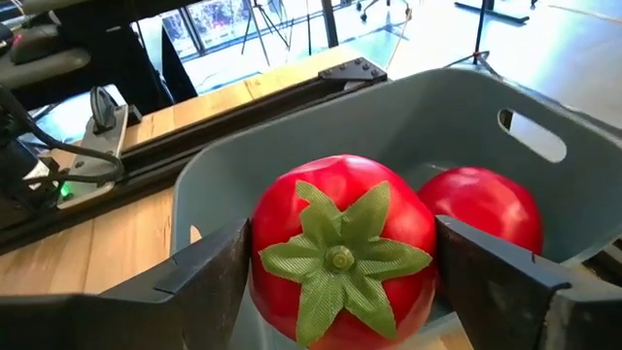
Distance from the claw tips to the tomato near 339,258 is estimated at 2.5 centimetres.
